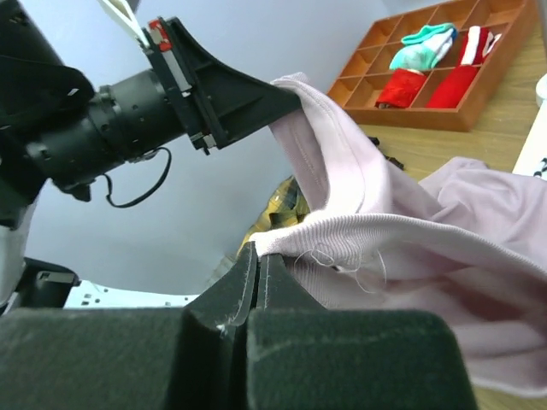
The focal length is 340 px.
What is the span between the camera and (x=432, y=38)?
0.567 meters

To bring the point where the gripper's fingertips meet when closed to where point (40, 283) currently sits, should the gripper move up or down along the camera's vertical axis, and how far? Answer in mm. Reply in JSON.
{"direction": "down", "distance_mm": 80}

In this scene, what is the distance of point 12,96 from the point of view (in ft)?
0.664

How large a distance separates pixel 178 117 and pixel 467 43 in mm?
520

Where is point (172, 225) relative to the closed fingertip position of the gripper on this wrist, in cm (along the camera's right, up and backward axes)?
(-21.7, -2.0, -57.4)

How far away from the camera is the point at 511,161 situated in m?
0.451

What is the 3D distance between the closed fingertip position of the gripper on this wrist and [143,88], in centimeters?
16.6

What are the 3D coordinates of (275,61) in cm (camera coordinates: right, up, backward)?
(-0.1, 31.8, -73.5)

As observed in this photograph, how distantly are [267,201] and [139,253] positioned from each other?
294 millimetres

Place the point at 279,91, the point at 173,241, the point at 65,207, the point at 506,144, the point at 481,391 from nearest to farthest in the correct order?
the point at 279,91 < the point at 481,391 < the point at 506,144 < the point at 65,207 < the point at 173,241

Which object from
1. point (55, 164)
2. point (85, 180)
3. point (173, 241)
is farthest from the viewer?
point (173, 241)

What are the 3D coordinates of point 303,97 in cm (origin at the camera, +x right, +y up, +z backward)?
(2.4, 9.3, -28.5)

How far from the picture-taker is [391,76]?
2.027 ft

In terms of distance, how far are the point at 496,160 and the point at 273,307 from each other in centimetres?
50.5

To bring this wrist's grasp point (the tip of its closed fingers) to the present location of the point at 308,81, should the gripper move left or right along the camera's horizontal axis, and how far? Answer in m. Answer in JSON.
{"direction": "right", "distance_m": 0.035}

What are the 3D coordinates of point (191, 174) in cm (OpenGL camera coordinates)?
(-18.0, 6.8, -71.3)

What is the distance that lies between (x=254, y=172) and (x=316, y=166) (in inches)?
19.51

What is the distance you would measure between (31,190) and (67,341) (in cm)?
27.6

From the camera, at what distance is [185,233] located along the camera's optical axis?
0.745 m

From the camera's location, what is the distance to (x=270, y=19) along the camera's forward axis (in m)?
0.703

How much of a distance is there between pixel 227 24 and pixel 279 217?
39.9 centimetres

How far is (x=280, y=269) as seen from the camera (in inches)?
4.33

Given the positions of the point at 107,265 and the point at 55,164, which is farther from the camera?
the point at 107,265

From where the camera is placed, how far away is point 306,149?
0.299 meters

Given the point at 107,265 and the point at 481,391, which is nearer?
the point at 481,391

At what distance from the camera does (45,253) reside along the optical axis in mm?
620
